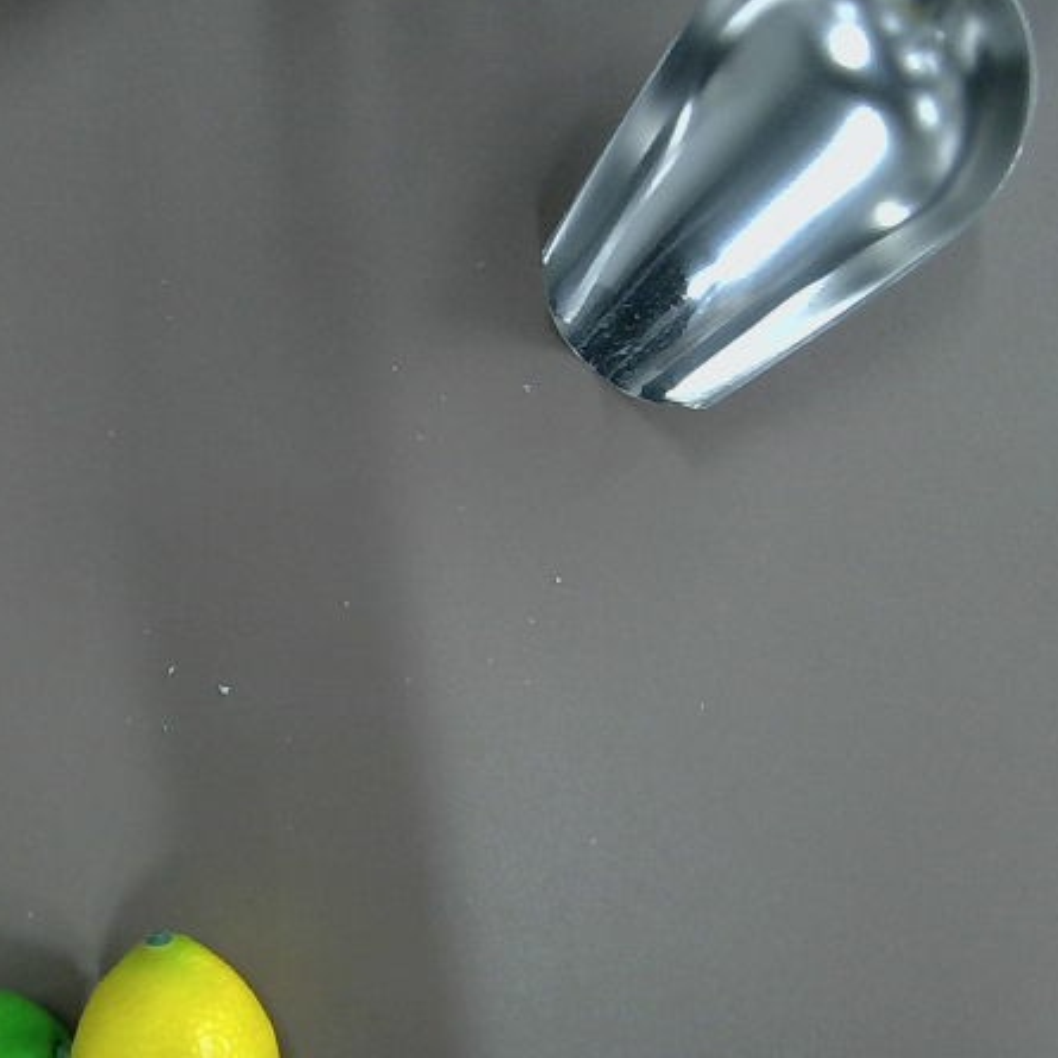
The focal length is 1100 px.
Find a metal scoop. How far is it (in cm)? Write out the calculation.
Location: (797, 167)
Edge pixels: (678, 38), (953, 239)
Span in the image = √((953 - 678)² + (239 - 38)²) = 341 px
Real span ≈ 9.6 cm
Depth = focal length × real span / span in the image = 1100 × 9.6 / 341 = 31.0 cm
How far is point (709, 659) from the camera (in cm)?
35.4
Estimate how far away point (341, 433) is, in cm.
36.4
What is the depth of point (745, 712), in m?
0.354
